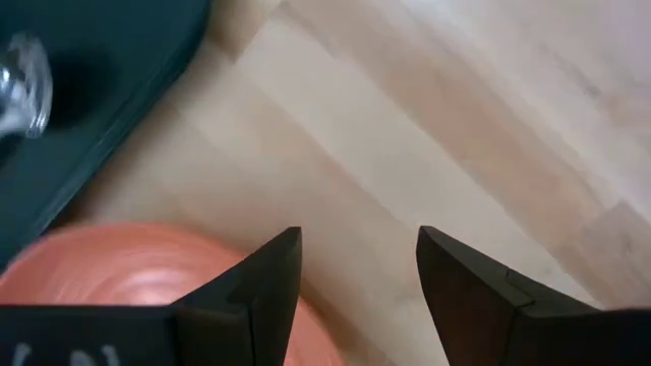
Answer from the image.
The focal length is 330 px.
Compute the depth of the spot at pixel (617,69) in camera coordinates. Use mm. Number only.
155
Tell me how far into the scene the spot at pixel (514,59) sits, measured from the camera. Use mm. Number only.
161
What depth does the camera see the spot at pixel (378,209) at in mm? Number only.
191
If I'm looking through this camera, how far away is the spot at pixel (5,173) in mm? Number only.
218
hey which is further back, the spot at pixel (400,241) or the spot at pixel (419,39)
spot at pixel (400,241)
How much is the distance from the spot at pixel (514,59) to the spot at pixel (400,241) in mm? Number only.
111
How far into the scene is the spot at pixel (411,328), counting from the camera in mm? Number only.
207
